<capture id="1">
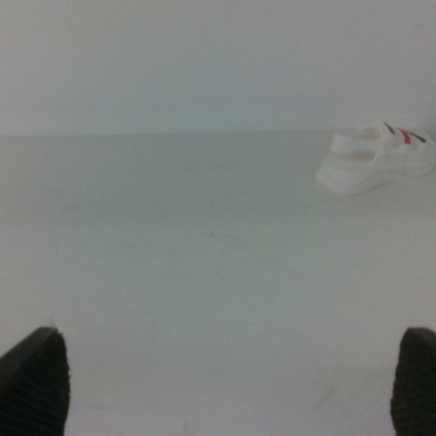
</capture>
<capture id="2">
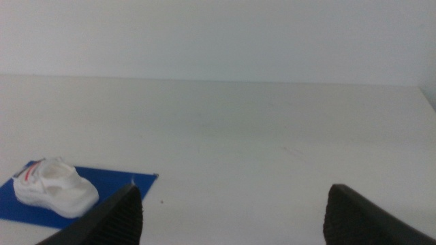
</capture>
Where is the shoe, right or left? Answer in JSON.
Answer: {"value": "left"}
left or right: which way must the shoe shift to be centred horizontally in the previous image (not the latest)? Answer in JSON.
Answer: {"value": "left"}
